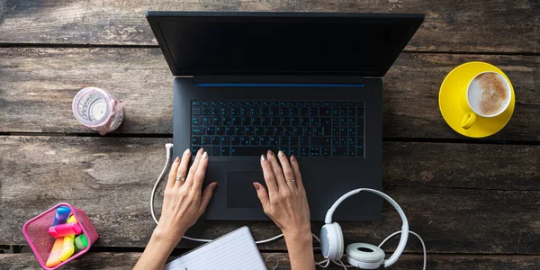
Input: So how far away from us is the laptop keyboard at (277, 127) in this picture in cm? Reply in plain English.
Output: 91.2 centimetres or so.
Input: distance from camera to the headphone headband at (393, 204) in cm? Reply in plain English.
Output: It's about 88.5 centimetres away.
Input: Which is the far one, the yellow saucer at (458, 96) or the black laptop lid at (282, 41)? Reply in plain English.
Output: The yellow saucer sits farther back.
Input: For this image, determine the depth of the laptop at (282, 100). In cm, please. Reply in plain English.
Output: About 91.5 centimetres from the camera.
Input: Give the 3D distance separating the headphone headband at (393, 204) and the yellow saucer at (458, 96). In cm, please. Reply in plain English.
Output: Around 24.9 centimetres.
